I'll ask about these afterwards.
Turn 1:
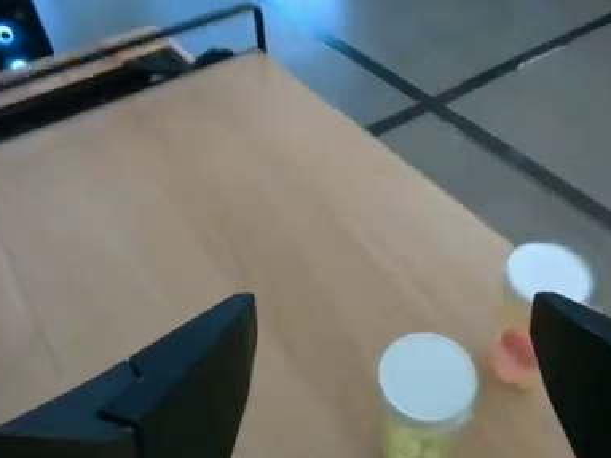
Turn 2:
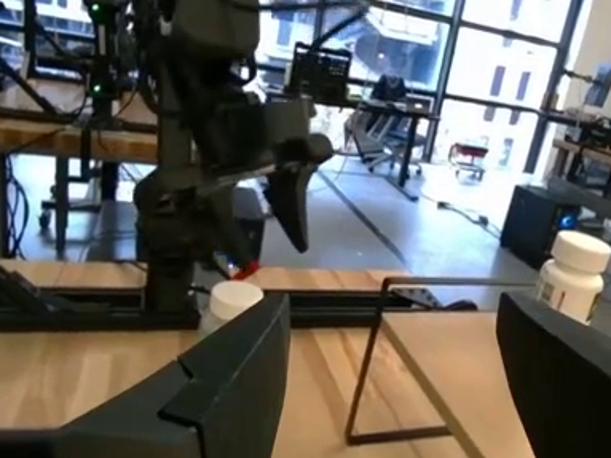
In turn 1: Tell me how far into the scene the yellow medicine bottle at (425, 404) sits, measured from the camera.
12.9 cm
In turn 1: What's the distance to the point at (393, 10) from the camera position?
247.6 cm
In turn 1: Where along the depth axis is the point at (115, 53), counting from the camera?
67.5 cm
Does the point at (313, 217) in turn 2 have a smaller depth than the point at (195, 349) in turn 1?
nope
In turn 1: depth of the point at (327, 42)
231.7 cm
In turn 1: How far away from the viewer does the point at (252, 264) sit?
24.6 cm
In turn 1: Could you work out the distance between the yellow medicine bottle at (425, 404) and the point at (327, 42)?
236.1 cm
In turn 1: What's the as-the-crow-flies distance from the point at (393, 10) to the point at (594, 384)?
265.9 cm
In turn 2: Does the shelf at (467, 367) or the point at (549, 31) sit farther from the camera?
the point at (549, 31)
